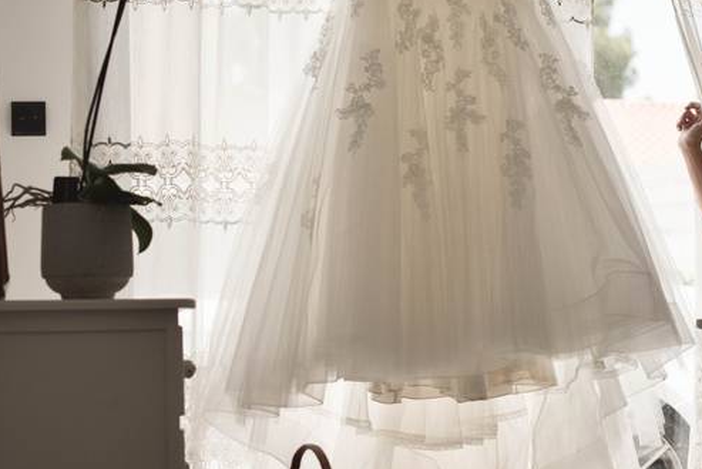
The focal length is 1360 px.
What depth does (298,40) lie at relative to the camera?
354 centimetres

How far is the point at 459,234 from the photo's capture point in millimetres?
2844

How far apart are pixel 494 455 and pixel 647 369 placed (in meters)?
0.59

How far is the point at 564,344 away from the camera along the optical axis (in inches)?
106

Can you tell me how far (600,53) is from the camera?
4.22 m

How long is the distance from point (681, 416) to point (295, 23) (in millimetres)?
1598

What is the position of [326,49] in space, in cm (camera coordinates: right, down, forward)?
(-5, -42, 310)

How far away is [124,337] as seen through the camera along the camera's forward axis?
93.1 inches

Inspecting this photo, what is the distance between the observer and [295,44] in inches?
139

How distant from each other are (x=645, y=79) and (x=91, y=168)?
7.08ft

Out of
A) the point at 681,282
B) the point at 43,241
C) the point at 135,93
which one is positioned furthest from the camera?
the point at 135,93

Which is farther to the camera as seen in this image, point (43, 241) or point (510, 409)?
point (510, 409)

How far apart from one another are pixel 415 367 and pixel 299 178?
0.52 m

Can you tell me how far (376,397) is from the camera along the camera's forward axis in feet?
9.36

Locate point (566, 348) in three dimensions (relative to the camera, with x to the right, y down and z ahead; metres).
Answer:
(0.43, 0.23, 2.70)

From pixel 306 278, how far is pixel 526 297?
45cm

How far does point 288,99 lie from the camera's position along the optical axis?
3308 millimetres

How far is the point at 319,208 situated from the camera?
285cm

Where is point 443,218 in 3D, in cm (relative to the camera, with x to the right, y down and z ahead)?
(19, -3, 285)

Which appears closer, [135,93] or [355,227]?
[355,227]

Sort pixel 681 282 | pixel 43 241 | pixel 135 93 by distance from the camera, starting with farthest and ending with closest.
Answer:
pixel 135 93
pixel 681 282
pixel 43 241

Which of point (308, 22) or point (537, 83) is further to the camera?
point (308, 22)

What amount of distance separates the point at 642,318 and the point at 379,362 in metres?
0.55
